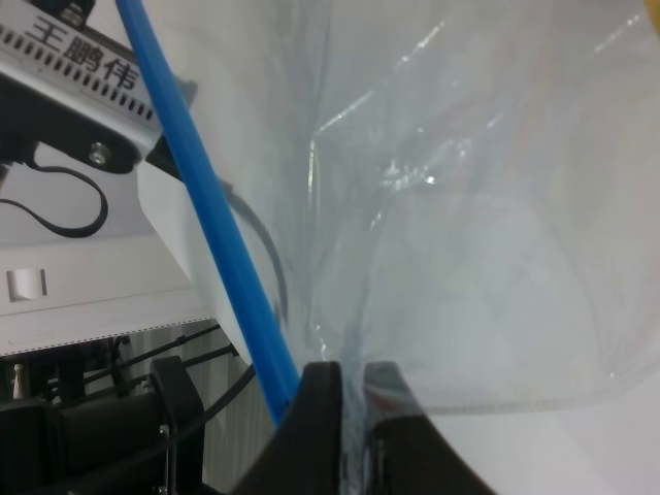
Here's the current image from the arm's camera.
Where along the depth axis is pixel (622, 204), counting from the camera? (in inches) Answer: 9.1 inches
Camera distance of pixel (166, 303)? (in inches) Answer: 49.3 inches
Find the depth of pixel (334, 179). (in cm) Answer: 37.8 centimeters
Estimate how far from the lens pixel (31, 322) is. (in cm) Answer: 120.6 centimeters
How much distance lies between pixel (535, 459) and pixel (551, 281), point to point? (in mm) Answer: 75 millimeters
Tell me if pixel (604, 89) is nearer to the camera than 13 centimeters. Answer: no
